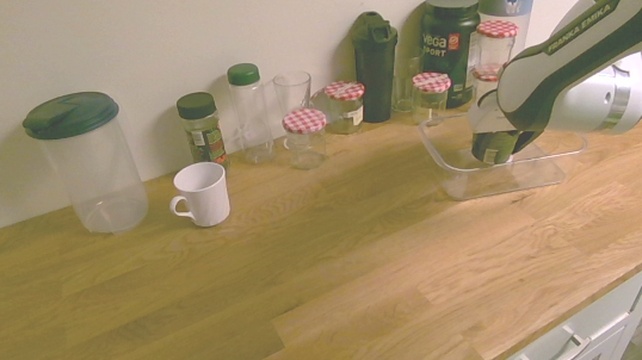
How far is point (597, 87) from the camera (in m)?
0.538
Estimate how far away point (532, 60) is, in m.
0.538
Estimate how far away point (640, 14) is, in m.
0.412
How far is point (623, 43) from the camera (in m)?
0.431
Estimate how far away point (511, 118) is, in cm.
57.2
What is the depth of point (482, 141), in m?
0.813
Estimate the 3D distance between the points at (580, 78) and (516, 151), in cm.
38.3
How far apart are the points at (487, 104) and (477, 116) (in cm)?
2.6
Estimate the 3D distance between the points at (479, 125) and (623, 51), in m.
0.300
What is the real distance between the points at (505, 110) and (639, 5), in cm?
18.6
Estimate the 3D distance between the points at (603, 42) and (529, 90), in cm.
10.1
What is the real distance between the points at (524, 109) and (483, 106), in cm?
16.6
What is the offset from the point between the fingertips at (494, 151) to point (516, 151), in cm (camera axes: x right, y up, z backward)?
3.7, -0.1, 0.9
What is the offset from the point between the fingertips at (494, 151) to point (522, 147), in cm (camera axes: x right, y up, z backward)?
4.1, 0.7, 2.4
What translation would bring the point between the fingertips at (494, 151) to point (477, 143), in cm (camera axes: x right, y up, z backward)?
-4.0, 1.3, 3.0
